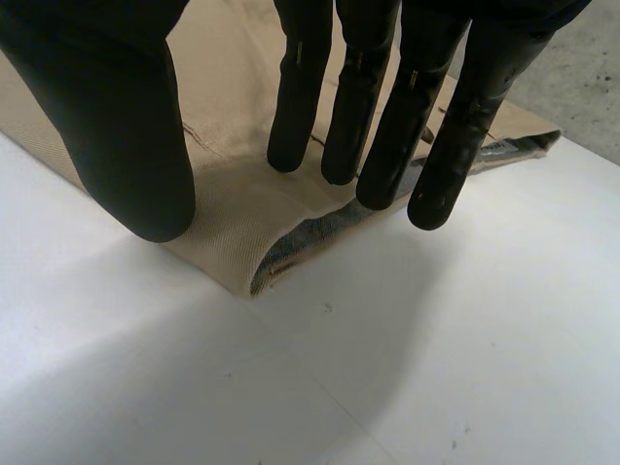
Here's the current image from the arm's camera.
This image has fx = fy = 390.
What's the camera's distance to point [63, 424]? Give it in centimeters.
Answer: 7.9 centimeters
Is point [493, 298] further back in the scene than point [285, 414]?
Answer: yes
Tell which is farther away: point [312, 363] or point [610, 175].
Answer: point [610, 175]
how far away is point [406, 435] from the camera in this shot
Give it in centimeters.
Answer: 9.9 centimeters
